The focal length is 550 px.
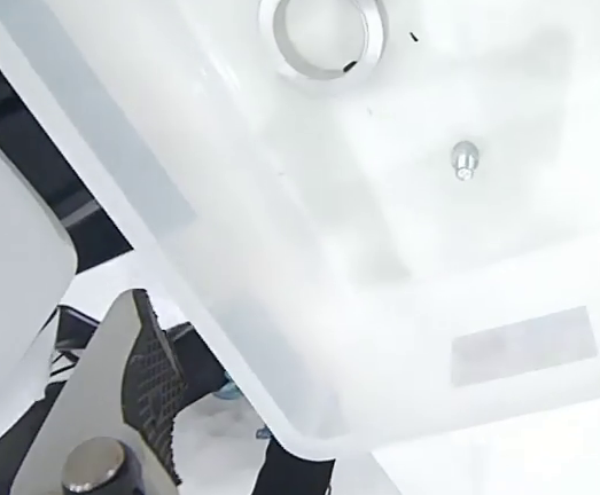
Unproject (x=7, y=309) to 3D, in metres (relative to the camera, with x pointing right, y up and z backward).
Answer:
(-0.155, -0.034, -0.341)

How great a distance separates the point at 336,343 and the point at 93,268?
1.752ft

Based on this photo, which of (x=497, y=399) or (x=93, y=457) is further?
(x=497, y=399)

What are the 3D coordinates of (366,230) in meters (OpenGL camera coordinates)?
(0.030, 0.008, -0.277)

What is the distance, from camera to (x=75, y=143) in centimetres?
17.9

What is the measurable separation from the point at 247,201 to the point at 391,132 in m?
0.081

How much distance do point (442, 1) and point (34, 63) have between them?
0.139 meters

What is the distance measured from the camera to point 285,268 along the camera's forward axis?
302 mm

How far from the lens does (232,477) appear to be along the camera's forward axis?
1596 mm

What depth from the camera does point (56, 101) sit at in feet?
0.572

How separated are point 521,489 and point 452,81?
0.935 ft

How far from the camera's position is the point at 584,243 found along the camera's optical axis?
248 mm

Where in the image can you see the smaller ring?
(325, 21)

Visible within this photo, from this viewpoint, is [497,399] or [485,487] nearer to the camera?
[497,399]

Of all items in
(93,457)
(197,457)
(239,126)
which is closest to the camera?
(93,457)

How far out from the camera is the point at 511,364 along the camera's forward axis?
0.679 feet

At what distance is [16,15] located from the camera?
0.570 ft

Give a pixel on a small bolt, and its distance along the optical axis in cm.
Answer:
(461, 157), 24.2 cm

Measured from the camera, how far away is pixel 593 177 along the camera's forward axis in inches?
9.06

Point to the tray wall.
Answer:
[426, 360]
